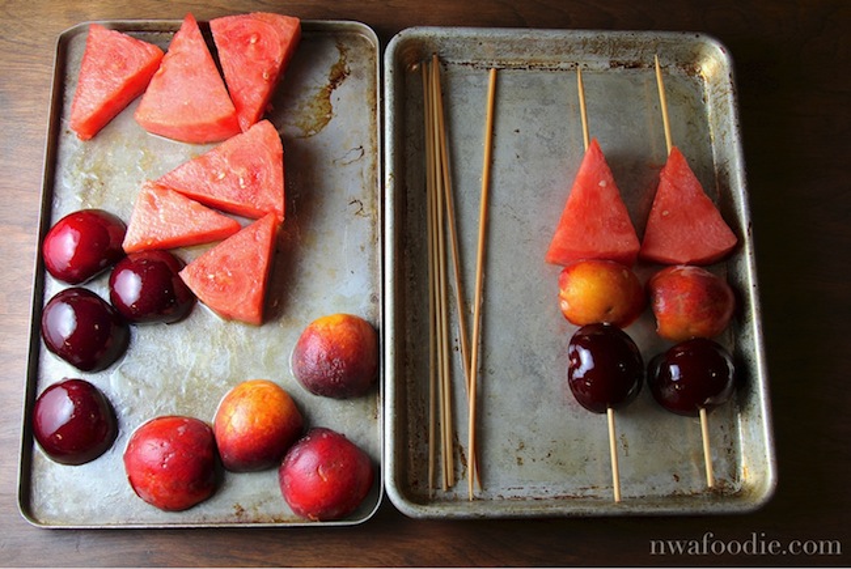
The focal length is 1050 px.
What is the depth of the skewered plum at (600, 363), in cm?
60.7
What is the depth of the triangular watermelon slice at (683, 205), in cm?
64.3
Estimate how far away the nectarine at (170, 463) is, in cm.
60.2
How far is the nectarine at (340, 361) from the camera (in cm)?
62.0
